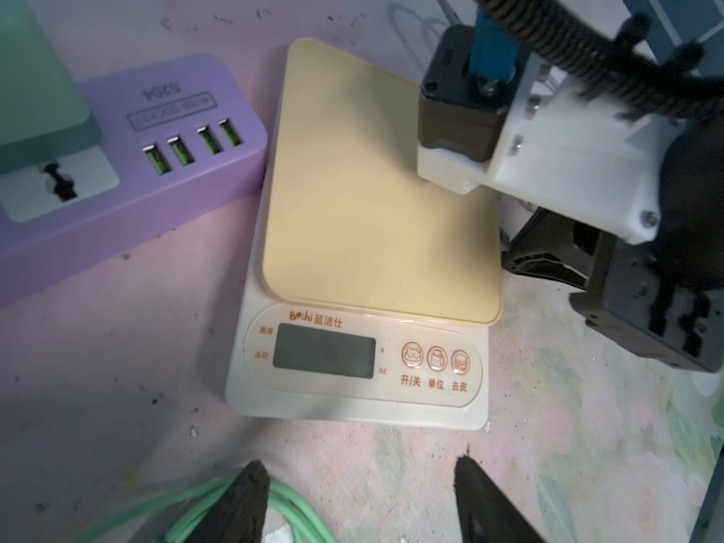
Would moving the green block at x=6, y=94 a bit to the left, as the camera sees it, bring it sideways closer to the purple power strip?
(1) yes
(2) no
2
Sweeping a vertical line from the image's left edge toward its right, would it reach the blank grey display before the green block at x=6, y=94?
(1) yes
(2) no
2
Turn the picture a quarter turn clockwise: would the purple power strip be below or above the blank grey display?
(1) above
(2) below
1
Trimming the picture strip by strip from its top, does the purple power strip survive longer than the blank grey display?
(1) no
(2) yes
1
